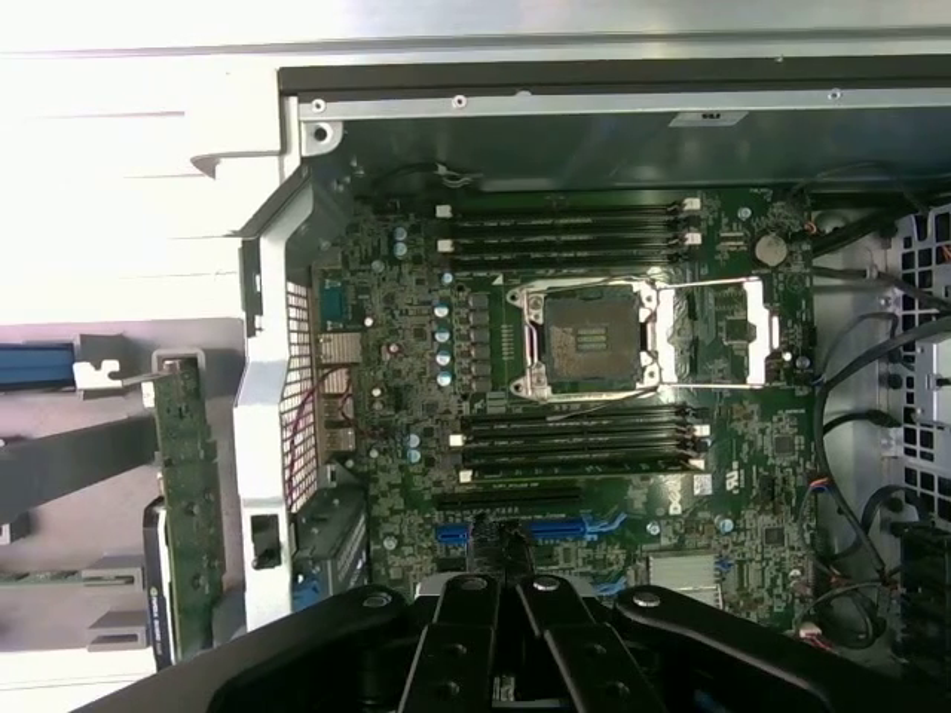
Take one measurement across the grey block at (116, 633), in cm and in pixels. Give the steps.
Physical size: about 2.3 cm
Edges: (116, 611), (116, 649)
Size in the image = 649 - 611 = 38 px
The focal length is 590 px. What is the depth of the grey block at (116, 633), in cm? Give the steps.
Depth = focal length * physical size / size in the image = 590 * 2.3 / 38 = 35.7 cm
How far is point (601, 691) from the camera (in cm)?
7.4
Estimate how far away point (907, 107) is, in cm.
21.5
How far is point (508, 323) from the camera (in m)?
0.36
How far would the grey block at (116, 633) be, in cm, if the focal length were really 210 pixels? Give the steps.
Depth = focal length * physical size / size in the image = 210 * 2.3 / 38 = 12.7 cm
